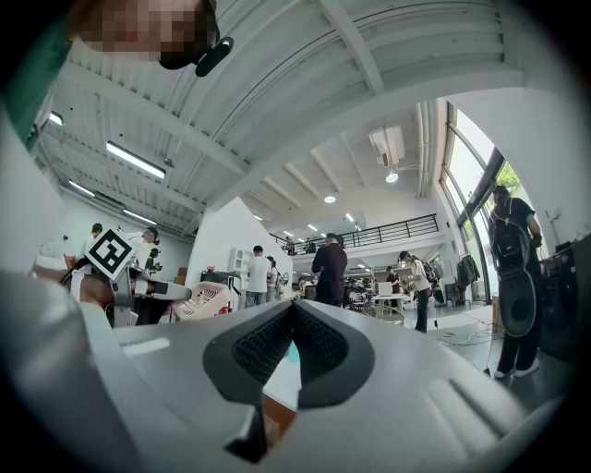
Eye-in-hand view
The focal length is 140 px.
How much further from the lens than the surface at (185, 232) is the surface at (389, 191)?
The surface at (389, 191) sits 4.9 feet further back.

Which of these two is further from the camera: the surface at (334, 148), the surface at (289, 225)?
The surface at (289, 225) is farther.

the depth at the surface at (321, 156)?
The depth is 17.4 feet.

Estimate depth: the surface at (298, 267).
Looks like 26.9 feet.

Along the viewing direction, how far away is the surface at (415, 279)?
I'd estimate 6.3 feet.

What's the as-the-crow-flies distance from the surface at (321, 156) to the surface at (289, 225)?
My estimate is 15.7 feet.

